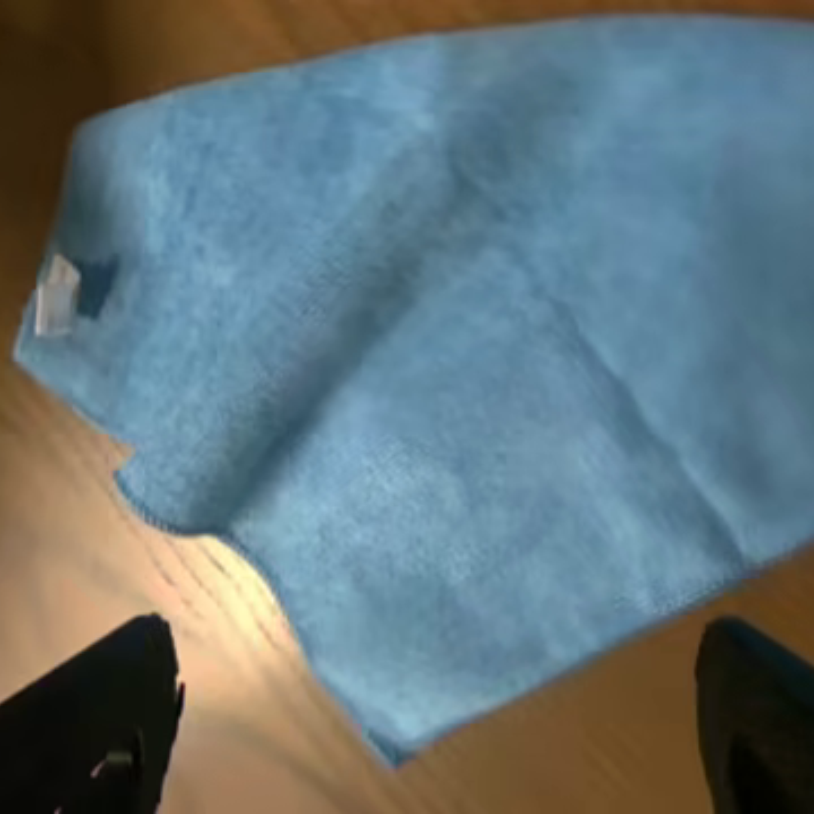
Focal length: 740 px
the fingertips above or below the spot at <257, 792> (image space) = above
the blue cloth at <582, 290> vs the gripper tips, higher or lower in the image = higher
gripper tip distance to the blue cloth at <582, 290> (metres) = 0.159
